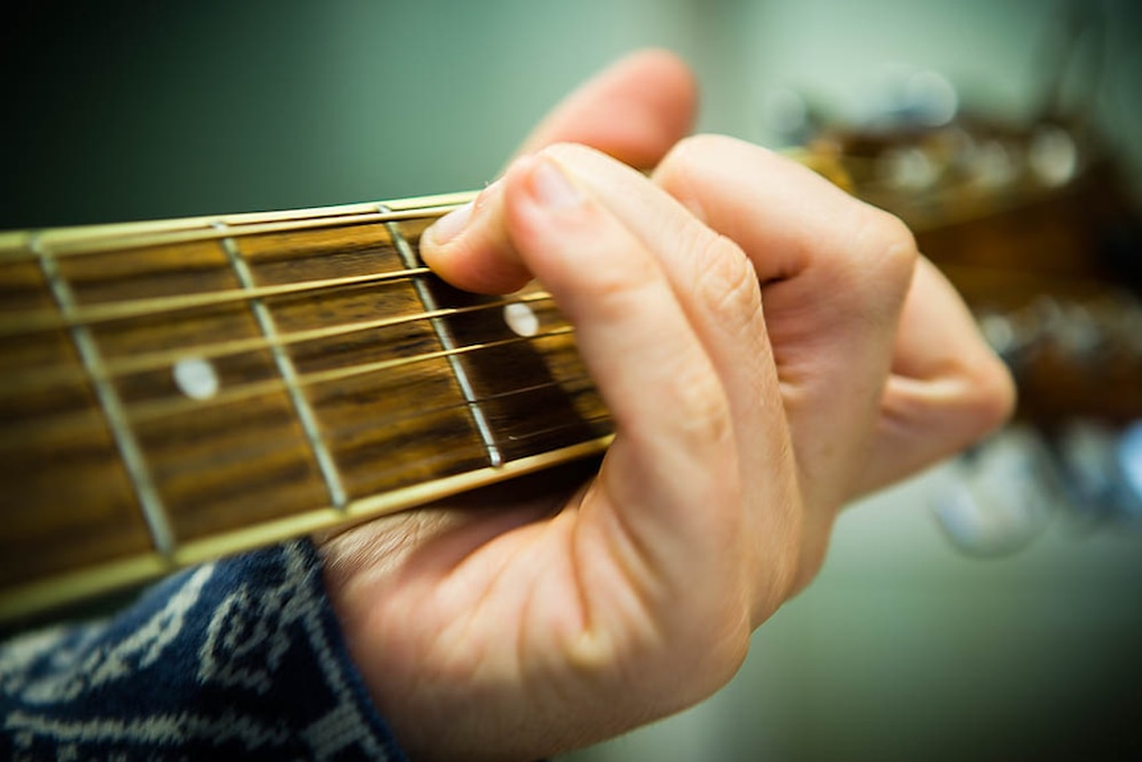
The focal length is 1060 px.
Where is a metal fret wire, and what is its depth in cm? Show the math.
Location: (111, 411)
Edge pixels: (35, 241), (170, 554)
Size in pixels = √((170 - 35)² + (554 - 241)²) = 341 px
Physical size ≈ 5.0 cm
Depth = focal length · physical size / size in pixels = 1060 · 5.0 / 341 = 15.5 cm
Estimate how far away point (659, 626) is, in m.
0.182
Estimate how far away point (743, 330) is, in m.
0.190
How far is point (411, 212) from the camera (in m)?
0.204
